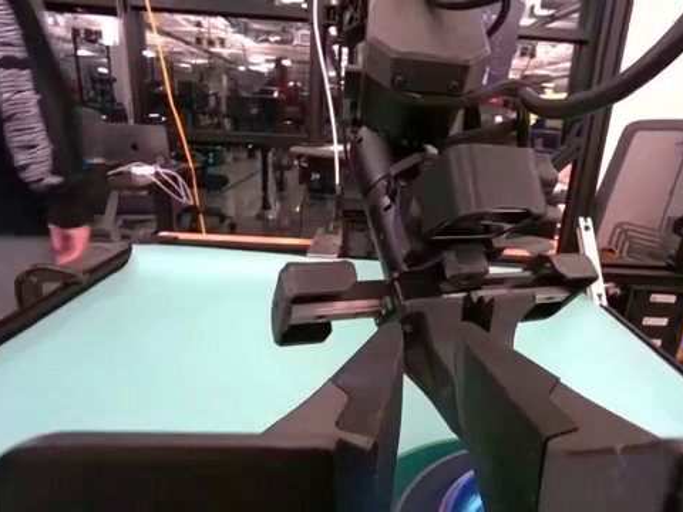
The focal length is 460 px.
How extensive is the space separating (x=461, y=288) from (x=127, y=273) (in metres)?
0.61

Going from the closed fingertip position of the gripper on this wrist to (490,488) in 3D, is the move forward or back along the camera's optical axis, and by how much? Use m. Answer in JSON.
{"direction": "back", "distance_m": 0.031}

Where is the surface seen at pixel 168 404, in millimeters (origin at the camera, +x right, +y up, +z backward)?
(-147, -128, -407)

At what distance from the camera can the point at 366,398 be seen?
6.7 centimetres

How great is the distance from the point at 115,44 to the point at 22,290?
11.181ft

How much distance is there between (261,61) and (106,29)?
106.1 centimetres

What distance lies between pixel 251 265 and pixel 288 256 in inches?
2.76

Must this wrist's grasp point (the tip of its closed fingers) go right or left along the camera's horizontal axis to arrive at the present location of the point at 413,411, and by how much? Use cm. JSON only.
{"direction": "right", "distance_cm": 4.4}

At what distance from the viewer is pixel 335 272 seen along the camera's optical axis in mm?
208

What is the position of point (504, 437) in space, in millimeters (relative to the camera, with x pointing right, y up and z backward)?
(26, -29, -70)

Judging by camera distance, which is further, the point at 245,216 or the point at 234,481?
the point at 245,216

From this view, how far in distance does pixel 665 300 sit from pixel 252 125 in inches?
129.65

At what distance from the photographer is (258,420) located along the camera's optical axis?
388mm

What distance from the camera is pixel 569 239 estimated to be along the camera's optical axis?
0.75 metres

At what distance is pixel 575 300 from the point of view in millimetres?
648

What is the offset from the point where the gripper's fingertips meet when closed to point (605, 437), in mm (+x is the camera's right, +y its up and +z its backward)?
(13, -2, 54)

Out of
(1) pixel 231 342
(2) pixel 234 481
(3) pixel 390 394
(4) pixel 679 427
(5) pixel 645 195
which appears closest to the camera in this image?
(2) pixel 234 481

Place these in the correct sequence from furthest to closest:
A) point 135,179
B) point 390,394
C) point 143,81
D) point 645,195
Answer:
1. point 143,81
2. point 135,179
3. point 645,195
4. point 390,394

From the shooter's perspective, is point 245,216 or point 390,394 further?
point 245,216

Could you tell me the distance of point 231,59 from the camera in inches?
138.57

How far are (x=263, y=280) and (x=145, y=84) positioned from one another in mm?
3189

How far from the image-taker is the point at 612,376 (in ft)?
1.50

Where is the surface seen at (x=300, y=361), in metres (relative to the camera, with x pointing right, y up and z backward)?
(-0.040, -0.108, -0.476)

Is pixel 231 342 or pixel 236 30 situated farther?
pixel 236 30

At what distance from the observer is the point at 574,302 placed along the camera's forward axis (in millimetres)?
642

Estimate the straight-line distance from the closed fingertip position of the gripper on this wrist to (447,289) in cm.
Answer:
10.2

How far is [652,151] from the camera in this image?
4.107 feet
